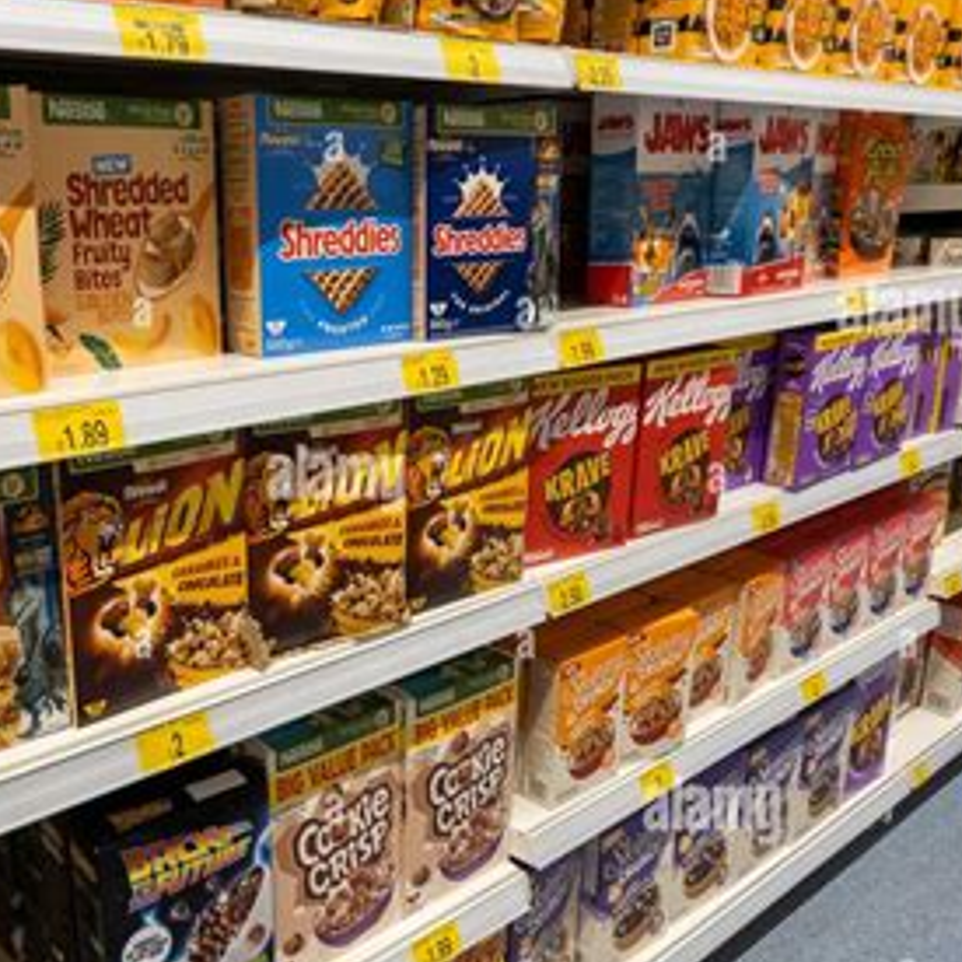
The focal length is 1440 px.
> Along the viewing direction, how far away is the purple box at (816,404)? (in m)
2.28m
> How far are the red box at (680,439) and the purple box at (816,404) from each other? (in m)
0.32m
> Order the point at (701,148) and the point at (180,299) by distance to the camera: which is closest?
the point at (180,299)
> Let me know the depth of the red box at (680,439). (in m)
2.10m
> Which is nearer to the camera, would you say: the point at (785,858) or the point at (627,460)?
the point at (627,460)
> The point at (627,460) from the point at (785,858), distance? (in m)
0.93m
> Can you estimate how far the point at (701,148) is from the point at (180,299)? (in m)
0.90m
